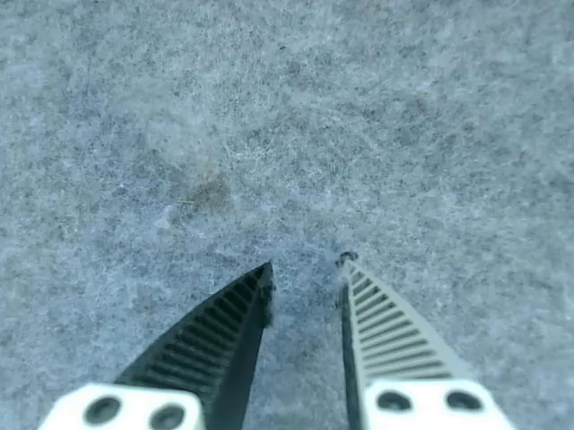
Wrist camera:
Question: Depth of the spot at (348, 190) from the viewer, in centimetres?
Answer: Roughly 13.1 centimetres.

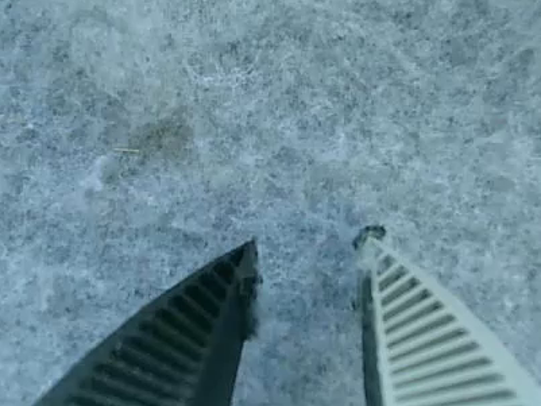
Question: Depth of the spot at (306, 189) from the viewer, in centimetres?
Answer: Roughly 13.3 centimetres.

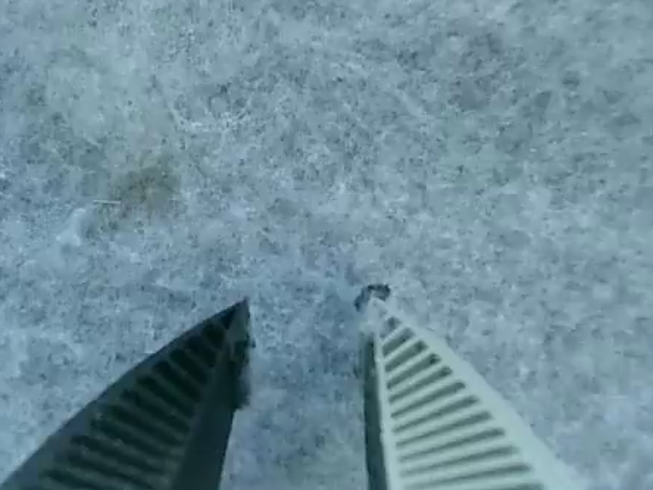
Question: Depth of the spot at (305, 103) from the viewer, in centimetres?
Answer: Roughly 13.4 centimetres.

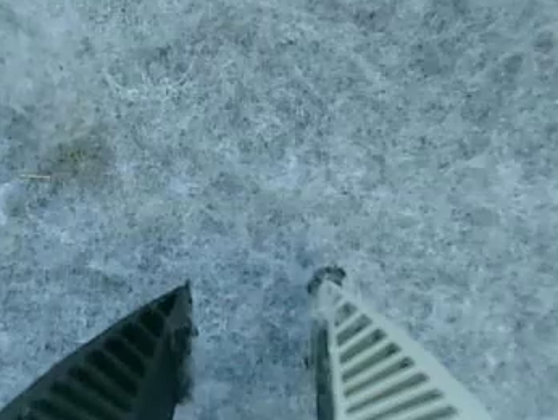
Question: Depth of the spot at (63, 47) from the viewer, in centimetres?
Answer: Roughly 13.9 centimetres.

